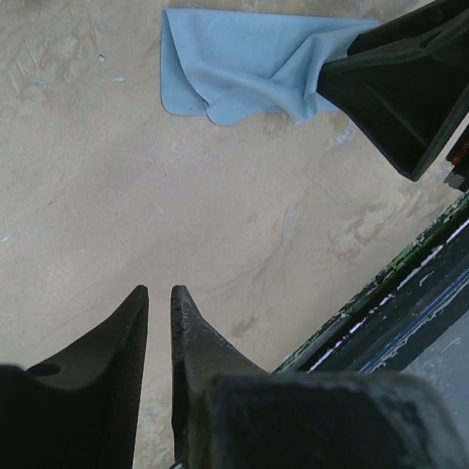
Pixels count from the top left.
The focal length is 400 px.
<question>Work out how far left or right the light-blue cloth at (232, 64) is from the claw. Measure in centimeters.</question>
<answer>right: 3.7</answer>
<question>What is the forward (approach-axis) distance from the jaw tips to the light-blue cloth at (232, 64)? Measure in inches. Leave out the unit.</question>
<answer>5.2</answer>
